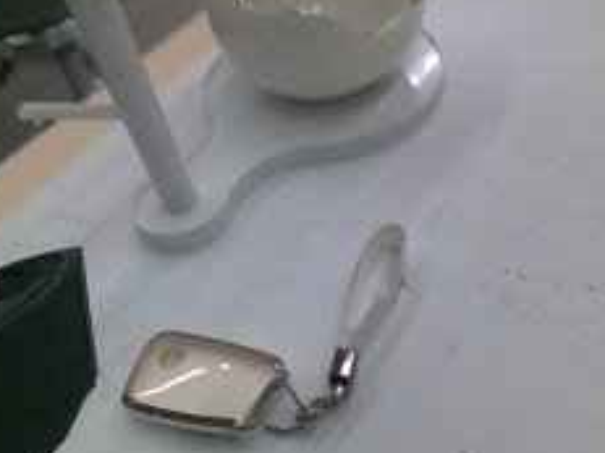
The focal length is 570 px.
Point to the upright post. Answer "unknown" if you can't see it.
column 106, row 56
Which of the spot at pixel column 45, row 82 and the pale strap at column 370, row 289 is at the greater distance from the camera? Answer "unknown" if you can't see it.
the spot at pixel column 45, row 82
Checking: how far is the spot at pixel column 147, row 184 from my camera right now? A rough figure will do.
13 inches
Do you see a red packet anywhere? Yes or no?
no
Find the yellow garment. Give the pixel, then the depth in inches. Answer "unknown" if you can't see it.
unknown
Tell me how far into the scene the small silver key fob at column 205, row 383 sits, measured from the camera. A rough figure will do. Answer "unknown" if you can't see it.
10 inches
